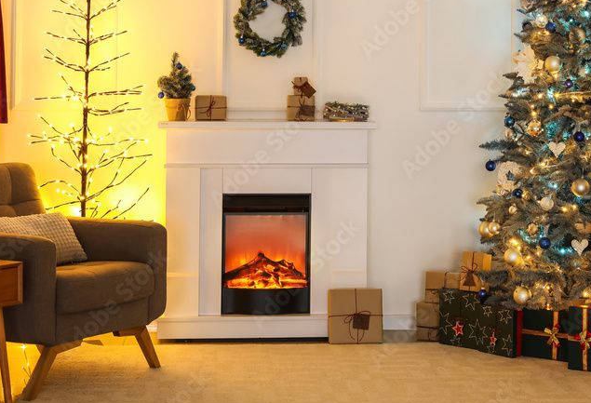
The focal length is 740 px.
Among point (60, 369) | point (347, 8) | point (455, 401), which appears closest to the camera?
point (455, 401)

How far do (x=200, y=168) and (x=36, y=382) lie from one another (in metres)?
1.62

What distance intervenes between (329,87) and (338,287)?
1315 mm

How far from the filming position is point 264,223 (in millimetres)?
4711

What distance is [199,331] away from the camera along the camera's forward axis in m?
4.64

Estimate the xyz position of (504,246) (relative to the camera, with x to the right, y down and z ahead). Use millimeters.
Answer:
(1241, 266, 4328)

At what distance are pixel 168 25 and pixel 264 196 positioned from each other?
1304mm

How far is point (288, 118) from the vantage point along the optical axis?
4.73m

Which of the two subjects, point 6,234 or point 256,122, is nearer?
point 6,234

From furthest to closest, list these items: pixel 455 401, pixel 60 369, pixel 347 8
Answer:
pixel 347 8
pixel 60 369
pixel 455 401

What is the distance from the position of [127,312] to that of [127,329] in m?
0.09

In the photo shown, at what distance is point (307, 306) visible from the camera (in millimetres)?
4693

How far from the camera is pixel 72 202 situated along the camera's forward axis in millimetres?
4875

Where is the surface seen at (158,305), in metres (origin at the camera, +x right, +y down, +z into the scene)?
(-0.71, 0.54, 3.98)

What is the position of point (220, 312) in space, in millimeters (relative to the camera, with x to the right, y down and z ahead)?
(-463, 683, 4680)

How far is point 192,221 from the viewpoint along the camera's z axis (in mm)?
4653

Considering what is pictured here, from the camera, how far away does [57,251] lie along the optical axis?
398cm

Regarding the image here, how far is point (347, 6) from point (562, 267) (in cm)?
217

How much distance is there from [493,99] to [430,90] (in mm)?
430

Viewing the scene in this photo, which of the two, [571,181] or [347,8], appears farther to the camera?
[347,8]

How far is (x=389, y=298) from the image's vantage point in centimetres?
492

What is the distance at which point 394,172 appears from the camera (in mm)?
4903
